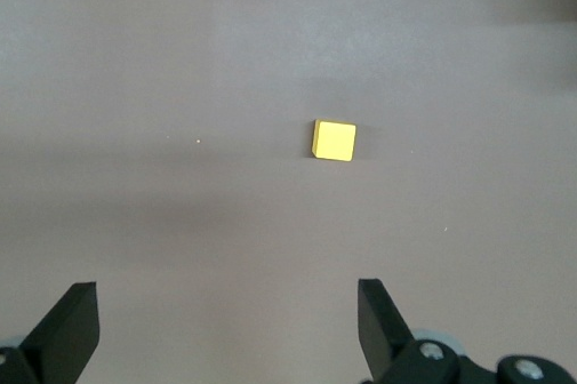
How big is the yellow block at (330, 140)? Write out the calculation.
True size ~ 5.5 cm
Edge pixels: (313, 138), (353, 143)
Apparent size = sqrt((353 - 313)**2 + (143 - 138)**2) = 40 px
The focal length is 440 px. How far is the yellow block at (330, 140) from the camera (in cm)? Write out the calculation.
Depth = focal length * true size / apparent size = 440 * 5.5 / 40 = 60.5 cm
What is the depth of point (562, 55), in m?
0.624
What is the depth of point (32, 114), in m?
0.653
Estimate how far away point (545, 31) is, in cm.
62.2
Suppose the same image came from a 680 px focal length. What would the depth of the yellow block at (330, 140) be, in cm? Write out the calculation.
Depth = focal length * true size / apparent size = 680 * 5.5 / 40 = 93.5 cm
